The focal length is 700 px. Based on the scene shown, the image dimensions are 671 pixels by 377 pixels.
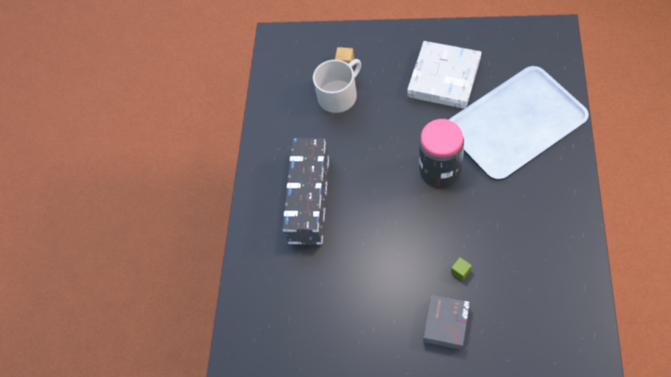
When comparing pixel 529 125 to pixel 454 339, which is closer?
pixel 454 339

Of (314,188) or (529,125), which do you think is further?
(529,125)

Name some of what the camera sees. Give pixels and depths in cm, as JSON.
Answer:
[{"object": "jar", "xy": [441, 152], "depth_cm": 131.5}, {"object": "box", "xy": [306, 191], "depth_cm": 137.6}, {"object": "cube", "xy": [460, 268], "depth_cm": 131.8}, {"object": "tray", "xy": [518, 122], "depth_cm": 148.1}]

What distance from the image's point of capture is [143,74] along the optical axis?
2.70 meters

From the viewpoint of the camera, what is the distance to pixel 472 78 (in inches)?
59.54

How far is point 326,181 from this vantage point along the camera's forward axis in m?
1.45

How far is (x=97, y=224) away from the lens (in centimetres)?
241.5

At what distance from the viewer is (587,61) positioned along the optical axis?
2506 millimetres

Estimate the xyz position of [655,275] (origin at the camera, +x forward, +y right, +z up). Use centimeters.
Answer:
(212.0, 97.4, -26.5)

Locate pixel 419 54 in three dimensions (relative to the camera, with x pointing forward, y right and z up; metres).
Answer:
(1.557, 0.188, 0.299)

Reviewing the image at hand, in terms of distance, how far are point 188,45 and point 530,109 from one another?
1.65 metres

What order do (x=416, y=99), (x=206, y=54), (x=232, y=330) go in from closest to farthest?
(x=232, y=330) < (x=416, y=99) < (x=206, y=54)

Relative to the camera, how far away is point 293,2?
2790 millimetres

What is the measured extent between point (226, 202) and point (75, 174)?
0.59 m

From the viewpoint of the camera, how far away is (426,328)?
127.1cm

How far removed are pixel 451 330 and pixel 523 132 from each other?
46.6 cm

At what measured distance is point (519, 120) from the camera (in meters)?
1.48

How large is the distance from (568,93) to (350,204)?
0.53 meters
